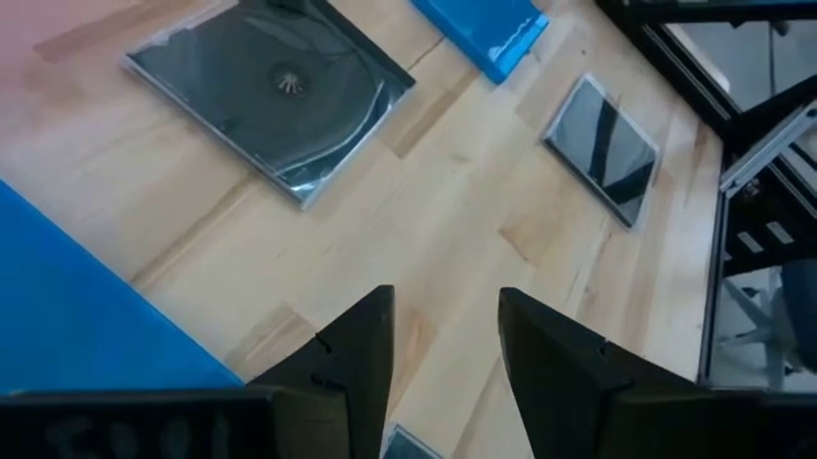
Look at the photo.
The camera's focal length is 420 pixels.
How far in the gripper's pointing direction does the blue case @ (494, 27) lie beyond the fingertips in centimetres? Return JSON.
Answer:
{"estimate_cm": 33.7}
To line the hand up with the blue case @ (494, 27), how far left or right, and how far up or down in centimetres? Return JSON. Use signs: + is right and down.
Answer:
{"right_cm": 6.7, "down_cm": -10.5}
